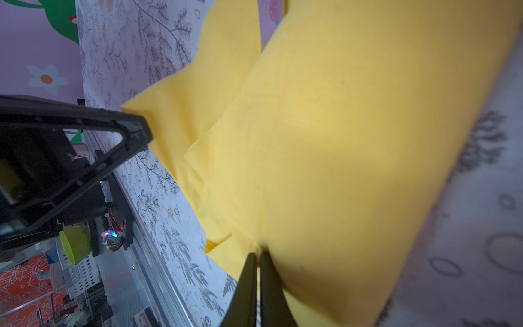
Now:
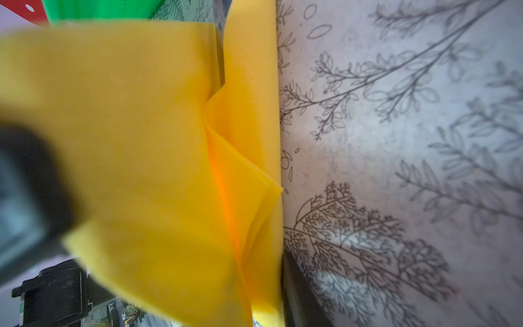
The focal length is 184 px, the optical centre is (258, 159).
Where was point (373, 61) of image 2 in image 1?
out of view
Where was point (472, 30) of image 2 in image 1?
out of view
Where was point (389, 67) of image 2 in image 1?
out of view
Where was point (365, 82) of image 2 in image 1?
out of view
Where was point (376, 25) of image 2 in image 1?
out of view
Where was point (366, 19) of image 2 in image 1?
out of view
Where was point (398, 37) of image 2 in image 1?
out of view
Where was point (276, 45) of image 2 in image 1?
out of view
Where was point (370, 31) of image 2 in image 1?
out of view
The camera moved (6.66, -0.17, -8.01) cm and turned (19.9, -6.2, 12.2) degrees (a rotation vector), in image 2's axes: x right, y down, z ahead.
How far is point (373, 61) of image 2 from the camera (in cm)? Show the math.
Match in image 1: out of view, so can't triangulate
Estimated depth ≈ 6.7 cm
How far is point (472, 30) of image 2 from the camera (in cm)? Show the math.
Match in image 1: out of view, so can't triangulate
Estimated depth ≈ 5.0 cm
